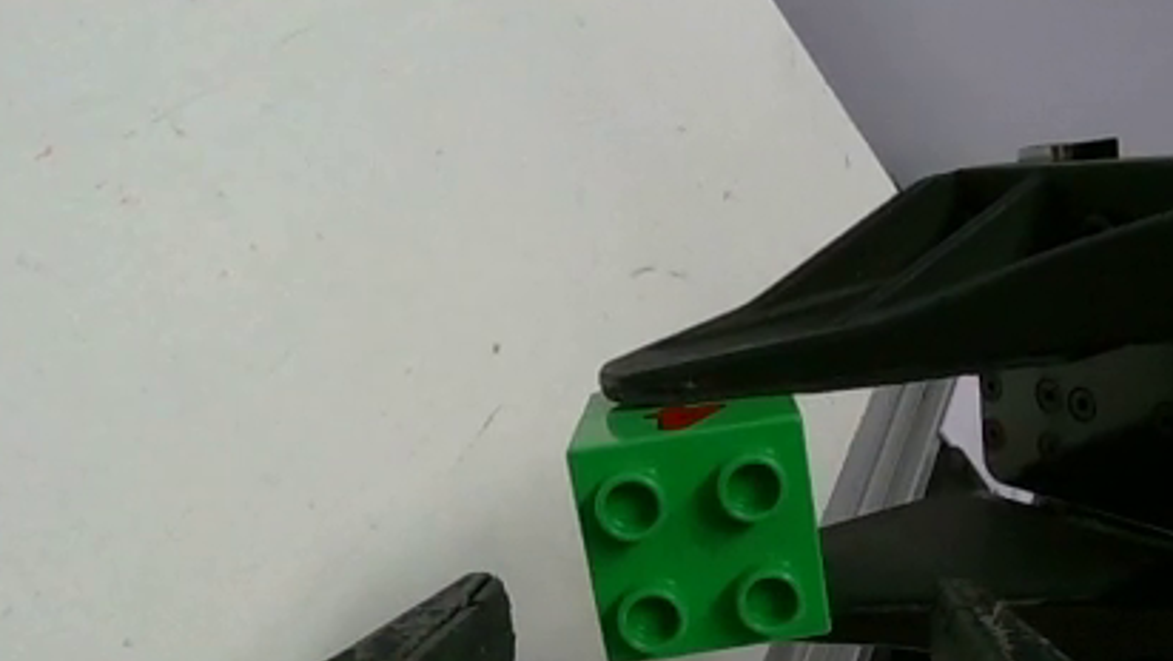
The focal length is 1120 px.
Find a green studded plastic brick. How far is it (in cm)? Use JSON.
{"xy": [693, 494], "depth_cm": 15.0}
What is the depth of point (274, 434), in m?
0.326
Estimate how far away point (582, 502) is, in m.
0.151
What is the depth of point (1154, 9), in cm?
61.6
